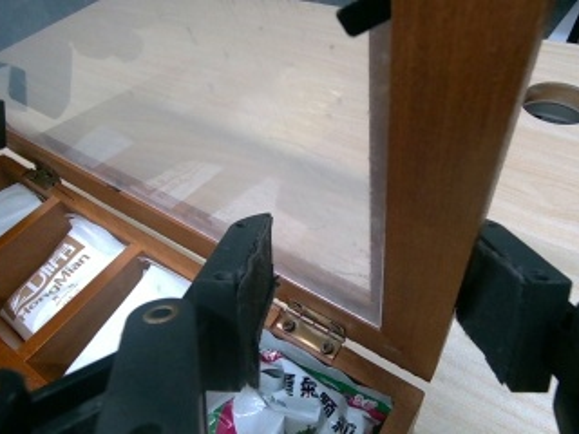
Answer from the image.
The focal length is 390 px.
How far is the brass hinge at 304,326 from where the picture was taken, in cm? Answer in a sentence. Along the camera's viewing axis, the brass hinge at 304,326 is 13.8 cm out.
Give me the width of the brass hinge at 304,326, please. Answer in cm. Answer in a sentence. The breadth of the brass hinge at 304,326 is about 1.2 cm.
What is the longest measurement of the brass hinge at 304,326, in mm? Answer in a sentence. End to end, the brass hinge at 304,326 spans about 24 mm.
